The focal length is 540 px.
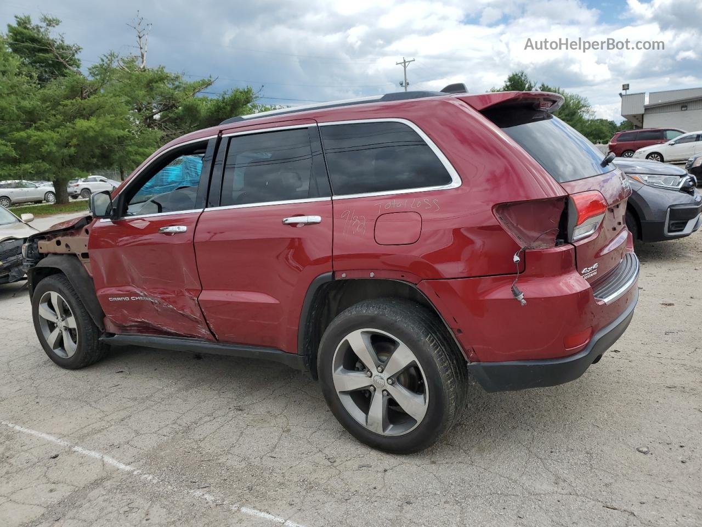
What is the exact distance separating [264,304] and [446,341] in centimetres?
112

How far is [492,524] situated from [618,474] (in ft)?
2.40

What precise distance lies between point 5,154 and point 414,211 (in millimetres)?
22448

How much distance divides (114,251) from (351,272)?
2066mm

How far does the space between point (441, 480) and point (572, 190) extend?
154 centimetres

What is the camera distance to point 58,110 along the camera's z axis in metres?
23.4

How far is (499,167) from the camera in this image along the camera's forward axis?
2506mm

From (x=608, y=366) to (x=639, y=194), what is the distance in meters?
3.39

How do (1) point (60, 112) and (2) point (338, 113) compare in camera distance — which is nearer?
(2) point (338, 113)

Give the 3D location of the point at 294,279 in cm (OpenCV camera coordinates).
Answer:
(-32, 9, 302)

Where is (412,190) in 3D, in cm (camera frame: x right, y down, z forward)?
(31, -37, 269)

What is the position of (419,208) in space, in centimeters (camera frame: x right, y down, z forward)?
(33, -27, 262)

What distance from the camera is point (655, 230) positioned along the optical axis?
247 inches

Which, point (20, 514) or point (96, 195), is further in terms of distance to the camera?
point (96, 195)

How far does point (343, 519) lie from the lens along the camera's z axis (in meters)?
2.39

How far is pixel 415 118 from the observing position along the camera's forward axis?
9.08ft

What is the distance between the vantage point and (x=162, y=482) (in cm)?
277

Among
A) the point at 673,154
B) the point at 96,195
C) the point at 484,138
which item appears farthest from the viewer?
the point at 673,154

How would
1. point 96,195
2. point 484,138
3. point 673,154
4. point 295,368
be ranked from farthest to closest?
point 673,154 > point 96,195 > point 295,368 > point 484,138

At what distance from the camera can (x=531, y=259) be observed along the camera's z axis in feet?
7.91

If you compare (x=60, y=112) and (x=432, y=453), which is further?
(x=60, y=112)

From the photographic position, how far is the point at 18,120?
21.8 meters

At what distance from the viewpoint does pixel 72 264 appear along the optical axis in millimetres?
4328
